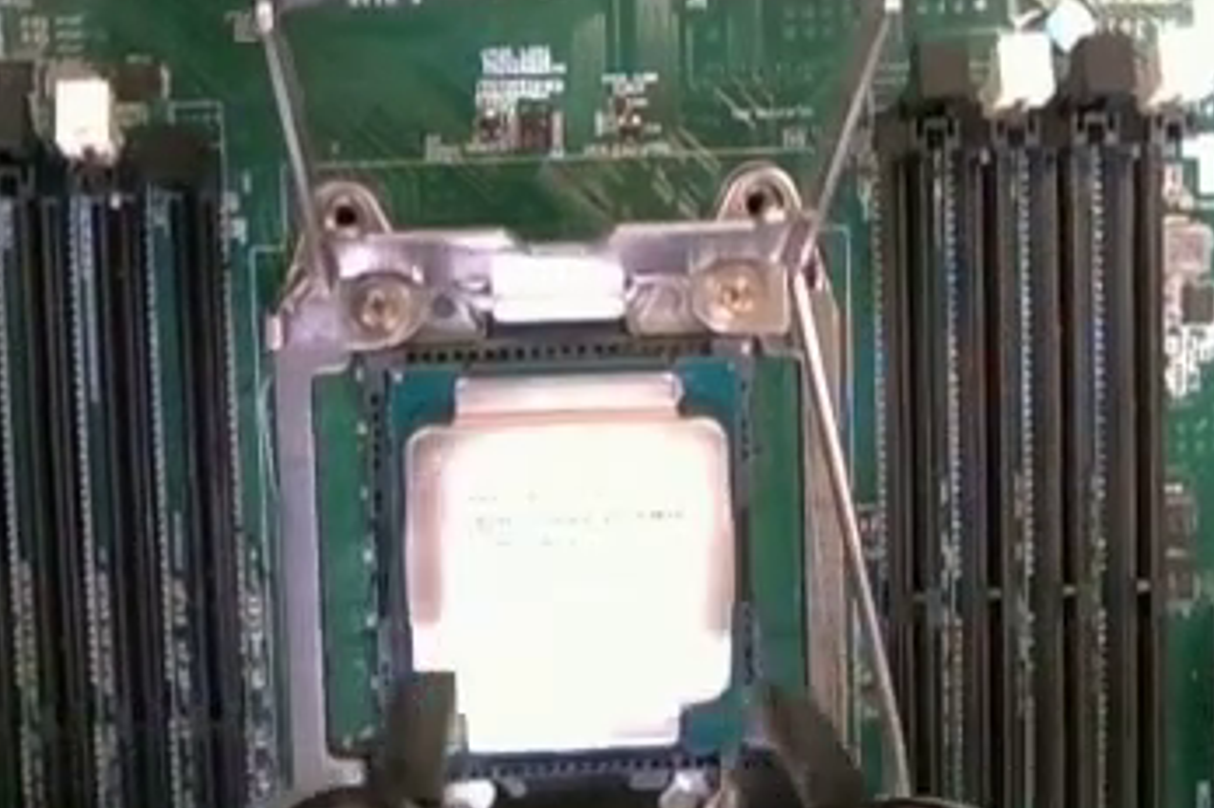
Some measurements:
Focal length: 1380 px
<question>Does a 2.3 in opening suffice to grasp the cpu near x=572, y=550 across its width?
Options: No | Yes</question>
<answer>Yes</answer>
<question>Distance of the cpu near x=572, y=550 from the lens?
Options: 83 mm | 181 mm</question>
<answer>181 mm</answer>
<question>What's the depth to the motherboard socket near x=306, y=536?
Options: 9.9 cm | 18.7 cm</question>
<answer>18.7 cm</answer>
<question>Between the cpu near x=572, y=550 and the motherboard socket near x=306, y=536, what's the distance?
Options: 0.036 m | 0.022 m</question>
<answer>0.036 m</answer>
